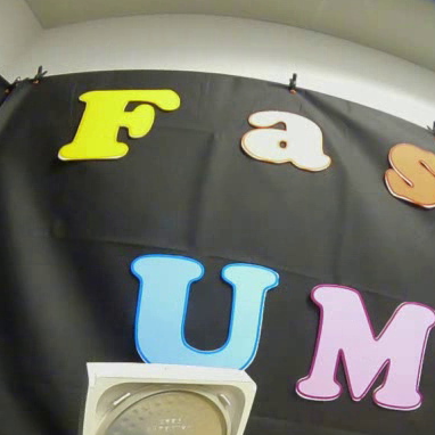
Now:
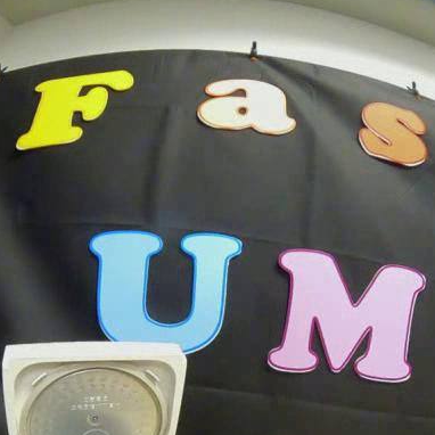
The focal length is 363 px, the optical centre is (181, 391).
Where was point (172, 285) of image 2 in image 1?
[211, 312]
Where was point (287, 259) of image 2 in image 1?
[318, 293]
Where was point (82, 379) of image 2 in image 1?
[162, 401]
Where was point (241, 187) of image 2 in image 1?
[280, 221]
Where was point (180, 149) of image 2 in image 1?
[223, 177]
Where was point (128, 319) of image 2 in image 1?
[165, 344]
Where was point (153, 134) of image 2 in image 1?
[197, 160]
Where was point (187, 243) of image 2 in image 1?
[227, 272]
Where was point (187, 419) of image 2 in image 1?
out of view
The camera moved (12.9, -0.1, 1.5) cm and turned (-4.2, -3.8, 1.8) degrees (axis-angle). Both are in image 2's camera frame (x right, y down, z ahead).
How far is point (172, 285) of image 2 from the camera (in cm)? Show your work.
Same point in image 1: (211, 312)
Lens distortion: too large to triangulate
Depth ≈ 74.3 cm
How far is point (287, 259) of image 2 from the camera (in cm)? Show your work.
Same point in image 1: (318, 293)
Lens distortion: too large to triangulate
Depth ≈ 69.9 cm
